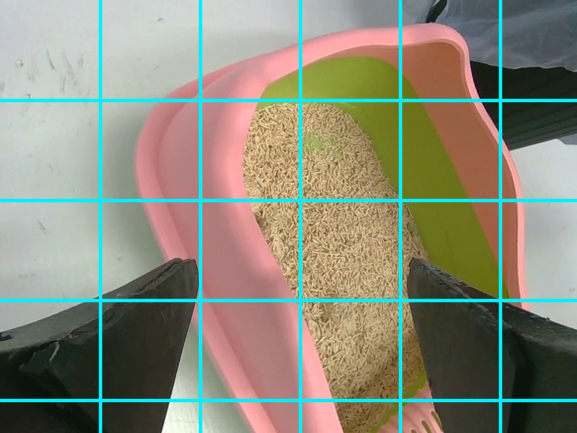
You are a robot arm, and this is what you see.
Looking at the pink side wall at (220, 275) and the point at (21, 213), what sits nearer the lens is the pink side wall at (220, 275).
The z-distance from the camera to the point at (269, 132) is 356 mm.
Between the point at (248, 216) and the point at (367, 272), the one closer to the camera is the point at (248, 216).
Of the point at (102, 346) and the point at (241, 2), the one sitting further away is the point at (241, 2).
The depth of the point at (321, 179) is 381 mm.
